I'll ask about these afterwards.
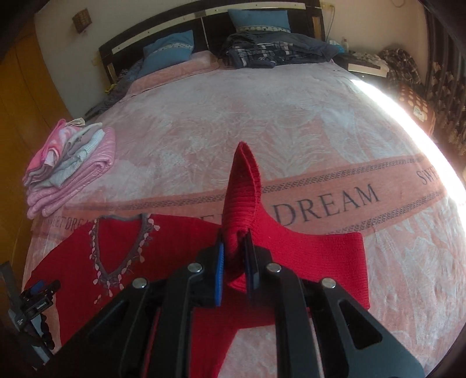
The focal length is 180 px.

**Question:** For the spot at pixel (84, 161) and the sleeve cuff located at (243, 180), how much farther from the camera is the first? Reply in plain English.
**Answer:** The spot at pixel (84, 161) is farther by 26.9 centimeters.

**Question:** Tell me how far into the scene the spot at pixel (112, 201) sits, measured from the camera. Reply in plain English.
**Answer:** The camera is 37.0 centimeters from the spot at pixel (112, 201).

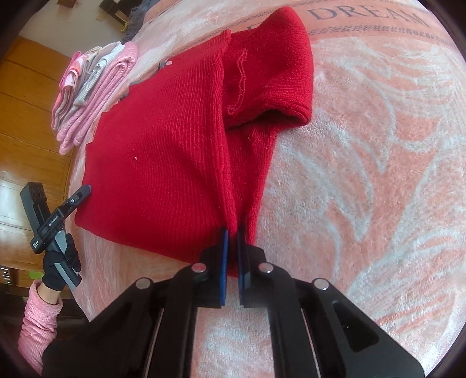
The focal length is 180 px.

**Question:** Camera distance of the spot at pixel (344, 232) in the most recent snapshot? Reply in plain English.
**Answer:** It's about 8.2 centimeters away.

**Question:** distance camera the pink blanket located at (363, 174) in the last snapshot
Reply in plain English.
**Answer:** The camera is 8.1 centimeters from the pink blanket located at (363, 174) in the last snapshot.

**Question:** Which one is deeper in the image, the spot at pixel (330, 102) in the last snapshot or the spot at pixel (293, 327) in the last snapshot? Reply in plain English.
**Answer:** The spot at pixel (330, 102) in the last snapshot.

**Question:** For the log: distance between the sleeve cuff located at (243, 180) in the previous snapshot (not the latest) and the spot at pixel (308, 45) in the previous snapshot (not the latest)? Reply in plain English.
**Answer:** Close to 114.3 centimeters.

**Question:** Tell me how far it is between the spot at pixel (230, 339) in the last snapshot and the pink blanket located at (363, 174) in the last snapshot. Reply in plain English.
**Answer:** 14.2 centimeters

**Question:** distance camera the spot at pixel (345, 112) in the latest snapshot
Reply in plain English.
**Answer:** It's 9.2 centimeters away.

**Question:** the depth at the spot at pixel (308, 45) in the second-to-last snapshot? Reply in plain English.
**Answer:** 73.4 centimeters.

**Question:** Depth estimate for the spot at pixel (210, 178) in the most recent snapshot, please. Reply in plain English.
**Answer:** About 12.3 centimeters.

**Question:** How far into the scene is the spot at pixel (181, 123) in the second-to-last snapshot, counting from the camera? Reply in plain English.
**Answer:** I'd estimate 52.1 centimeters.

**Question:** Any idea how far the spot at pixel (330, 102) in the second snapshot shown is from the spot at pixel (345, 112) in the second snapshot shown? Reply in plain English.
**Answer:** Just about 1.4 centimeters.

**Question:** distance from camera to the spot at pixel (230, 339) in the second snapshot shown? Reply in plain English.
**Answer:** The camera is 9.7 centimeters from the spot at pixel (230, 339) in the second snapshot shown.

